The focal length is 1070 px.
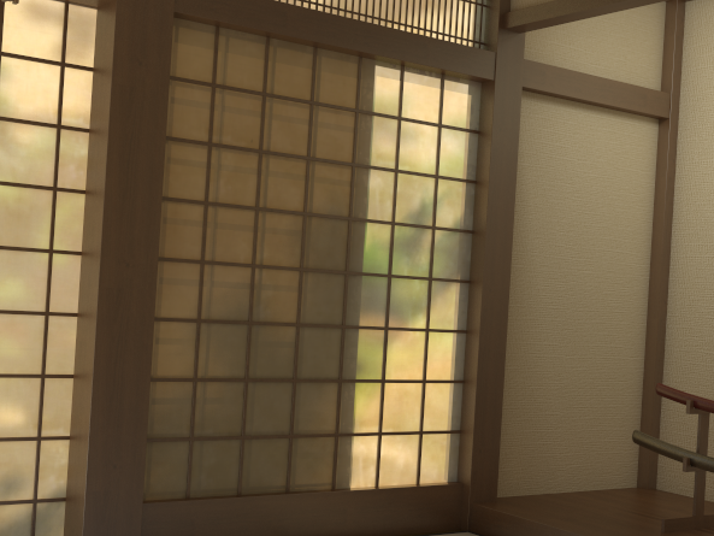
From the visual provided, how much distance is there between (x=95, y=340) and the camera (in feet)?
13.4

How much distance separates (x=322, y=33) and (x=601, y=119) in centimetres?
194

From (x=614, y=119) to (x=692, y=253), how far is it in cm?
86

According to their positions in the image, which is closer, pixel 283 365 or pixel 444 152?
pixel 283 365

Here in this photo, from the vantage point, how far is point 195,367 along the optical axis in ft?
14.6

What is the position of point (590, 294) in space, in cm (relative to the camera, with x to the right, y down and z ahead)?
(126, 14, 594)

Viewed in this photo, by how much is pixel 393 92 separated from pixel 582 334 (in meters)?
1.78

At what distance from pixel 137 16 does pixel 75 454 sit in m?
1.76

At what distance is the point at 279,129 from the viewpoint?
15.4ft

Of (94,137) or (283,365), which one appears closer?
(94,137)

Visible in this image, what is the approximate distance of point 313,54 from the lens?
481 cm

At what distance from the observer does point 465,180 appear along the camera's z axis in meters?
5.38

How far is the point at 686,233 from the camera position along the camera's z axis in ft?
20.2

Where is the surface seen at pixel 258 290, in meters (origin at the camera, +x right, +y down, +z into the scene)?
(-0.43, 0.10, 4.65)

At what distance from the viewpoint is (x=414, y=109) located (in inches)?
204

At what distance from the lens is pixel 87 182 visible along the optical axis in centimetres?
424

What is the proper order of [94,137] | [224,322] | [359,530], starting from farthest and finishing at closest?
[359,530] > [224,322] > [94,137]

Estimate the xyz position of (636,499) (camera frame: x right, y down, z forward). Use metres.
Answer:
(1.48, 1.23, 5.81)

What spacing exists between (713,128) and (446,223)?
69.7 inches

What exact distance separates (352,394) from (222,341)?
0.76 m

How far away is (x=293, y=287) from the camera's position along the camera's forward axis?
4768mm

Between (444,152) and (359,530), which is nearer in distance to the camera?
(359,530)

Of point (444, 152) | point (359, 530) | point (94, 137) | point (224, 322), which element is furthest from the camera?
point (444, 152)
